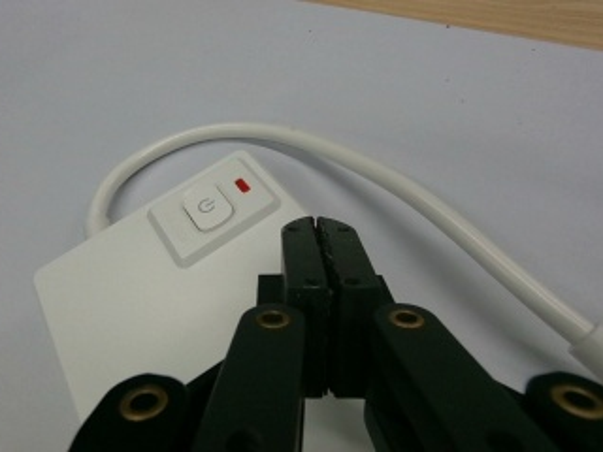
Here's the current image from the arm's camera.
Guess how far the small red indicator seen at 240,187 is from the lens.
13.6 centimeters
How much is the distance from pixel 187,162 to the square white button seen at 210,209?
6.0 centimeters
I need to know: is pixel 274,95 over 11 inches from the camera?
no
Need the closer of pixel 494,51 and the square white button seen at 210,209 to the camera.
the square white button seen at 210,209
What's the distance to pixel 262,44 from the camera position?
22.8 centimeters
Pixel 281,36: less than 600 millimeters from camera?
yes
